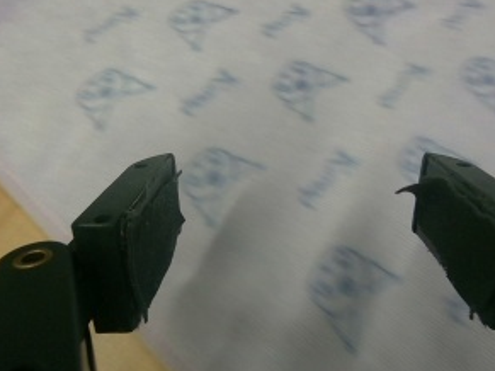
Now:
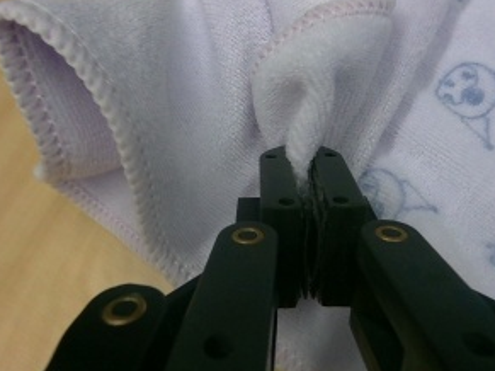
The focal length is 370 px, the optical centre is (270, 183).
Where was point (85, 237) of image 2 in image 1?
hidden
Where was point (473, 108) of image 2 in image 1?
moved
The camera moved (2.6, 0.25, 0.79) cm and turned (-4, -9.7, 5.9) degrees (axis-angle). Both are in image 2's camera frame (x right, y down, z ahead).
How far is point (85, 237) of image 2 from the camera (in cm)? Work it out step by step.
Same point in image 1: hidden, so can't triangulate
Depth by eye ~ 12.3 cm
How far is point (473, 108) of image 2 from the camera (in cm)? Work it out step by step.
Same point in image 1: it moved, so can't triangulate
Depth by eye ~ 10.6 cm
